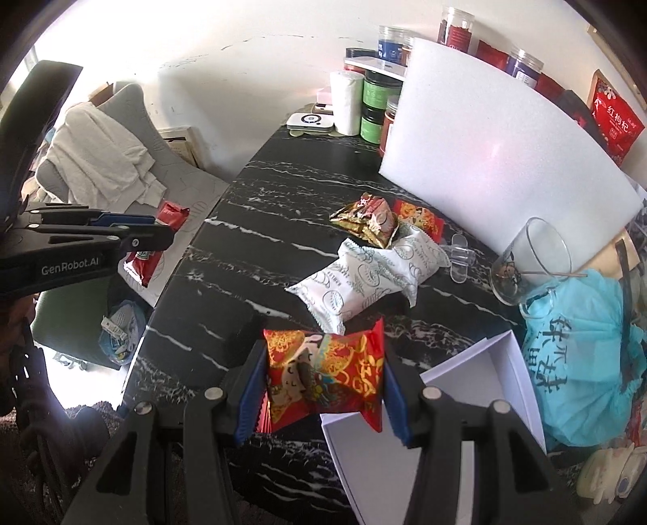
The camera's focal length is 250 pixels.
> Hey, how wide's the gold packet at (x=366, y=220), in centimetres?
about 7.4 centimetres
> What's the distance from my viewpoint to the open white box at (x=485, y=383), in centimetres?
about 22.7 centimetres
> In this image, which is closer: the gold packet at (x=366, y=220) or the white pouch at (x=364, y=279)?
the white pouch
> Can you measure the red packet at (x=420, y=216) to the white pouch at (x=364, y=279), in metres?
about 0.145 metres
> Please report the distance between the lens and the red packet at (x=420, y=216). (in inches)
about 13.1 inches
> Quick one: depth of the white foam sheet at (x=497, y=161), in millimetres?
about 222 millimetres
